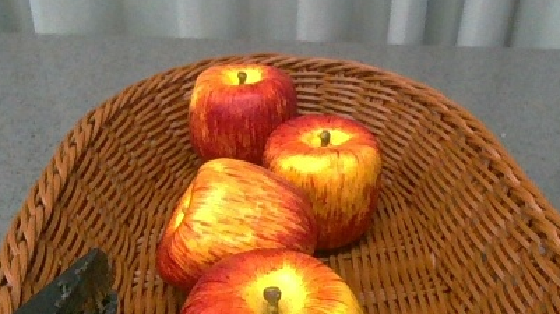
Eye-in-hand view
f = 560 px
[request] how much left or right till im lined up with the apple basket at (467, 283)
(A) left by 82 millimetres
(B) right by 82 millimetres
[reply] B
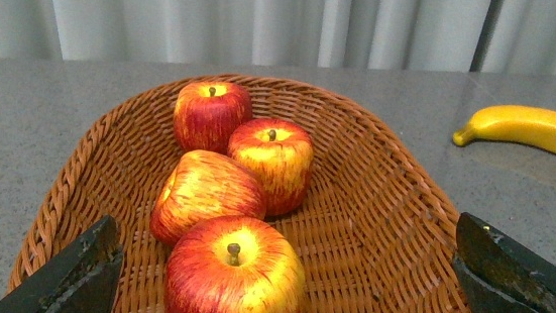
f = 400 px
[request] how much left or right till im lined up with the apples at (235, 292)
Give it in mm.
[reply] Left by 12 millimetres.
